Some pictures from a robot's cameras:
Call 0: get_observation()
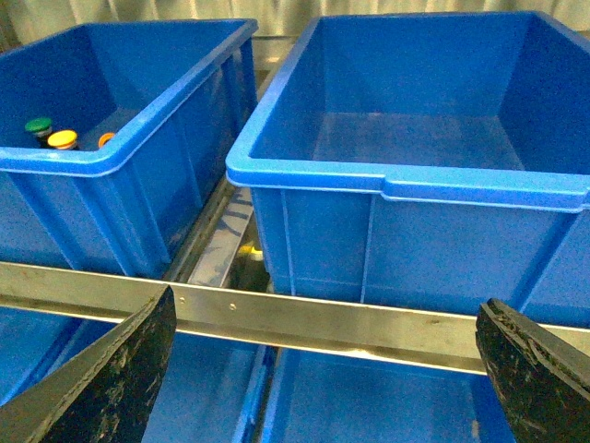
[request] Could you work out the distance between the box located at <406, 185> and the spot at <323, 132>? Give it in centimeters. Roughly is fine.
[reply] 45 cm
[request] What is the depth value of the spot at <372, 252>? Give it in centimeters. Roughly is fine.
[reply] 31 cm
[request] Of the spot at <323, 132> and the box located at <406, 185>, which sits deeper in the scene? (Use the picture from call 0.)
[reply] The spot at <323, 132>
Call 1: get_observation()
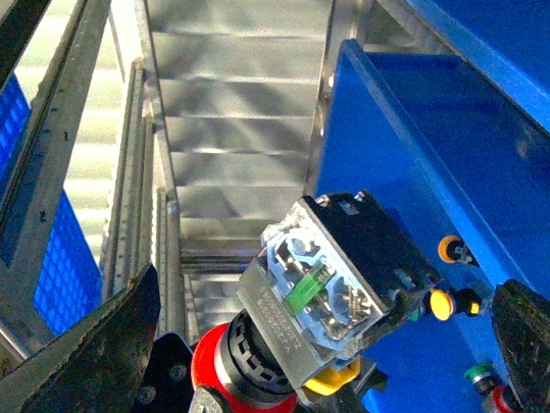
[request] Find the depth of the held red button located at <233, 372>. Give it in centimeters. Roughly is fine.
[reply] 18 cm
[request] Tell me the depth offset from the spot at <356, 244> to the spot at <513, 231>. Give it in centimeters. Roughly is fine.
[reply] 18 cm
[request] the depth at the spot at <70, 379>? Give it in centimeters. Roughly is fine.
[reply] 7 cm
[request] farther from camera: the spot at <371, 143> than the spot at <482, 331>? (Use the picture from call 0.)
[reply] Yep
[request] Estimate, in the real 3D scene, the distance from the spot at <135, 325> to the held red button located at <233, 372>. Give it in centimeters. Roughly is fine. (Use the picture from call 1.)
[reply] 11 cm
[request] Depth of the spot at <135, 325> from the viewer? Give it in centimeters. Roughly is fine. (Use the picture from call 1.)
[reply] 9 cm
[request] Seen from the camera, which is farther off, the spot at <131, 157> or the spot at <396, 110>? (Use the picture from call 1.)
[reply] The spot at <131, 157>
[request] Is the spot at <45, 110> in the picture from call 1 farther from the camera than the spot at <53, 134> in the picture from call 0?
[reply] Nope
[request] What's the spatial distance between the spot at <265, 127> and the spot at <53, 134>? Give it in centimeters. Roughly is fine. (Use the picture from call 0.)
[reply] 52 cm
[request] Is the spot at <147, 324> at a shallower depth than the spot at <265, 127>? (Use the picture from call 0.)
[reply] Yep
